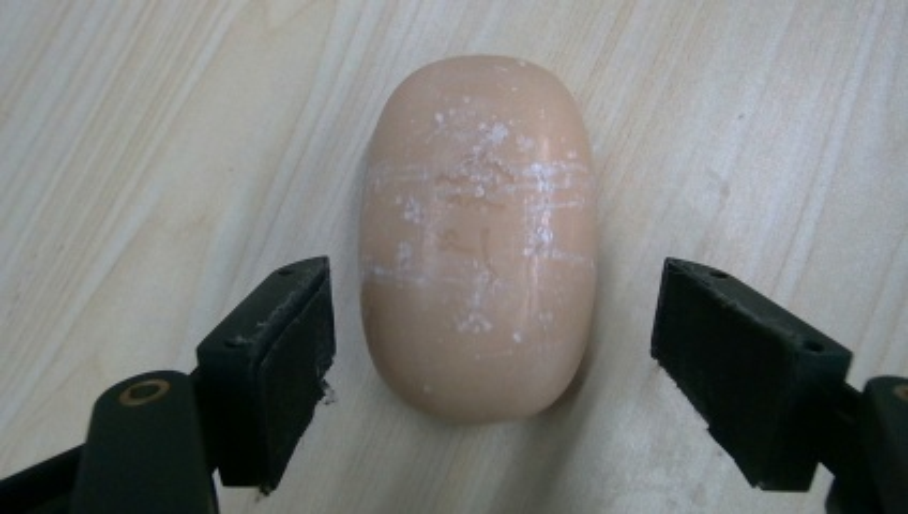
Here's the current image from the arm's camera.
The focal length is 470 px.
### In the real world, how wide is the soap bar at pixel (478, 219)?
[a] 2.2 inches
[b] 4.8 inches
a

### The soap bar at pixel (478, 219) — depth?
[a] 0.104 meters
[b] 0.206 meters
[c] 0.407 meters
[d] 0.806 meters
a

